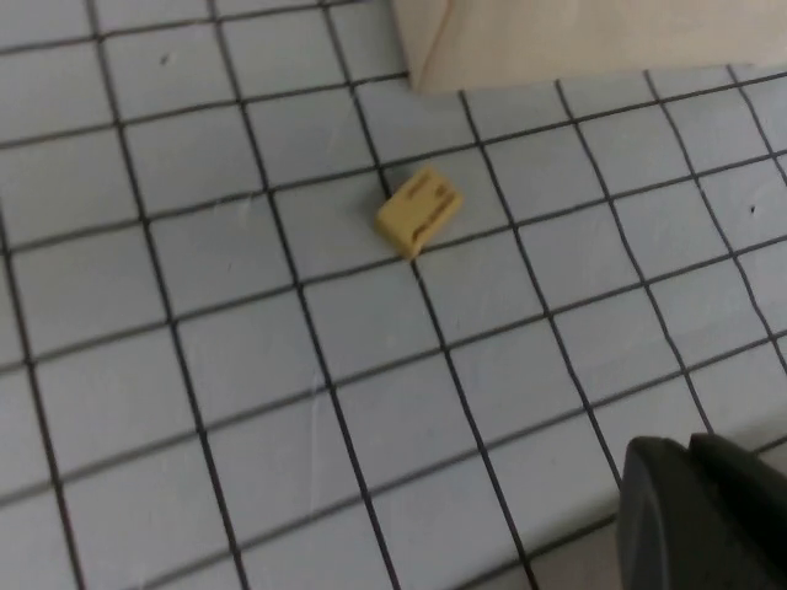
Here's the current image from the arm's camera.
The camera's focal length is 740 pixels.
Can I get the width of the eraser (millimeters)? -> To grasp the eraser, the gripper must open about 25 millimeters.
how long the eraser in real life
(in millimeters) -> Lengthwise, the eraser comes in at around 38 millimeters.
